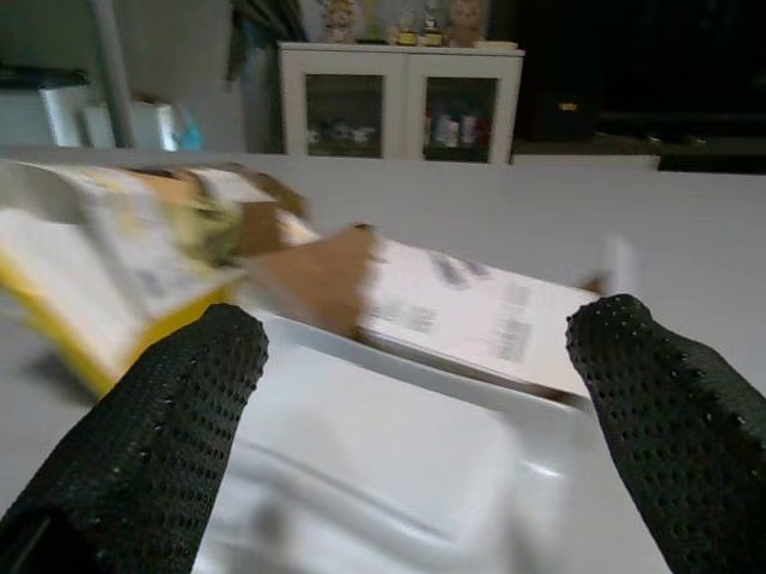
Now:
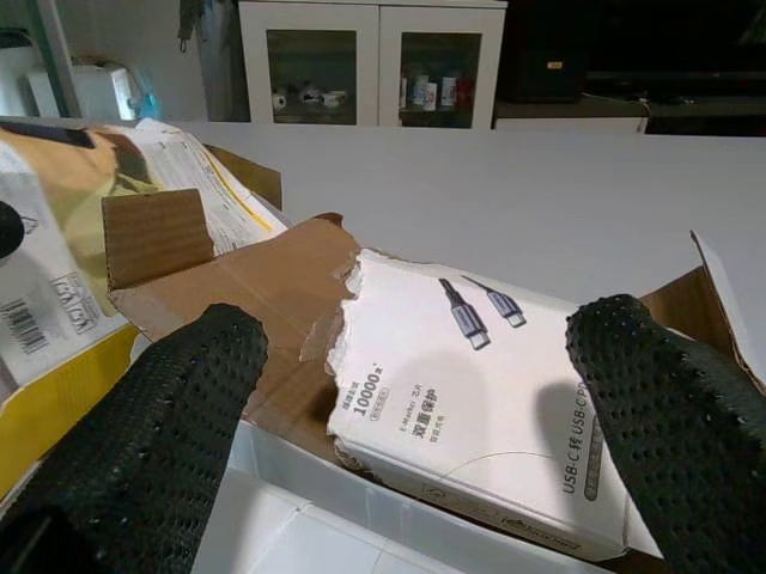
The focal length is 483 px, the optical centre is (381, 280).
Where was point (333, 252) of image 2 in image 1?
[362, 248]
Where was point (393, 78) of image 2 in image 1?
[417, 117]
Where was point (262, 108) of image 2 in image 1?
[297, 142]
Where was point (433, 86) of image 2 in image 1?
[455, 125]
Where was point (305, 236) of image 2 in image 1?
[342, 238]
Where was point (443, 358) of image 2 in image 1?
[439, 300]
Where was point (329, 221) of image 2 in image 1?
[359, 230]
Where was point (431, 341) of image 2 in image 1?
[432, 291]
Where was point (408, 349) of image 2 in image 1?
[418, 295]
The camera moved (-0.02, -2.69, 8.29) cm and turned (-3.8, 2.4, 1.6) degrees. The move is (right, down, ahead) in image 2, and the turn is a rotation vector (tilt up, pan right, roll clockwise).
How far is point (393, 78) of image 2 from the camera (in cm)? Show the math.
Match in image 1: (417, 117)
Lens distortion: small
With the camera's turn undone = (417, 117) rotated by (3.8, -2.4, -1.6) degrees = (392, 80)
Parallax in y = 80 − 78 = 2 px, too small to triangulate
Depth ≈ 127.7 cm
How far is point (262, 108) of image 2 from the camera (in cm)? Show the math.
Match in image 1: (297, 142)
Lens distortion: small
With the camera's turn undone = (297, 142) rotated by (3.8, -2.4, -1.6) degrees = (270, 108)
Parallax in x = 270 − 262 = 8 px, too small to triangulate
Depth ≈ 125.1 cm
